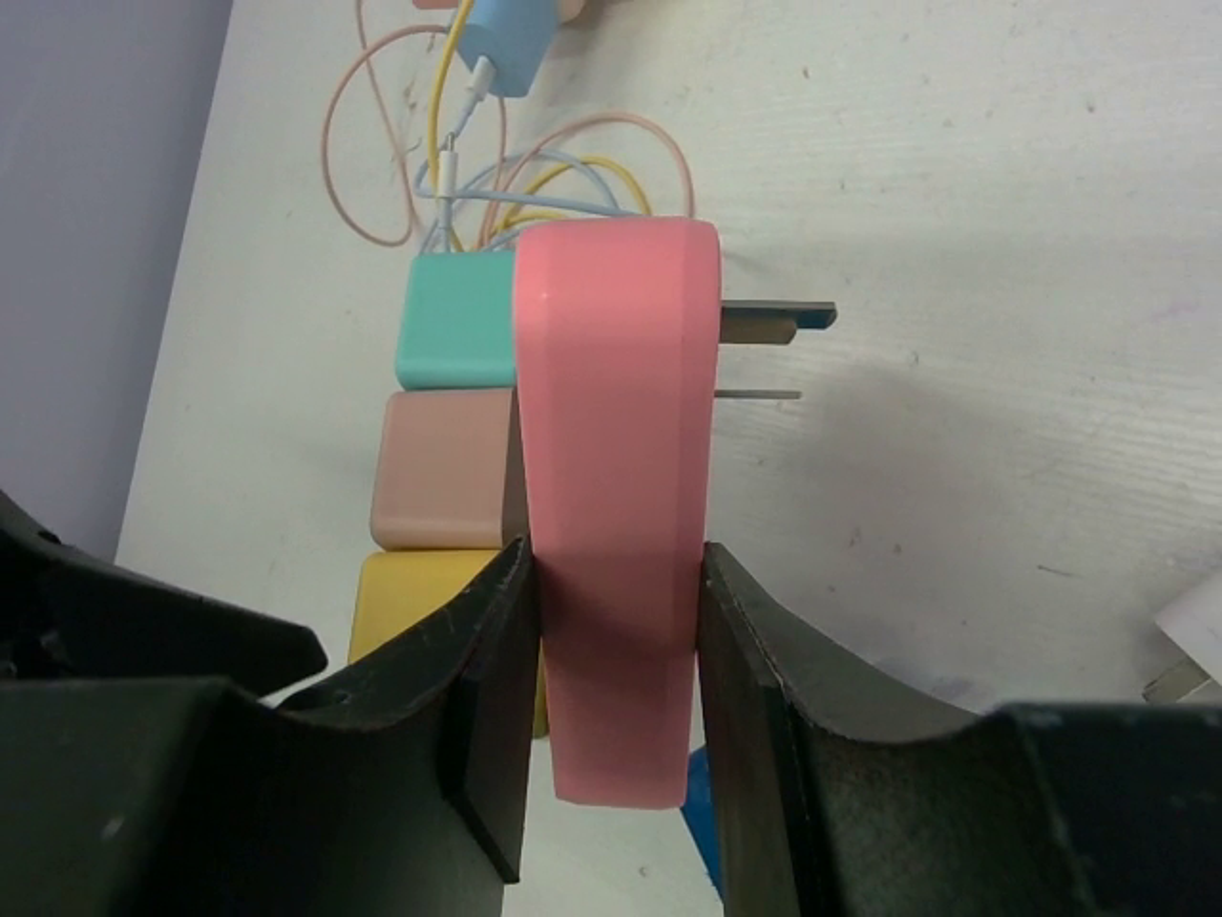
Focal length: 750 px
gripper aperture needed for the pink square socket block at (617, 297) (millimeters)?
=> 29 millimeters
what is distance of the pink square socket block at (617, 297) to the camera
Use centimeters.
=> 10.6 centimeters
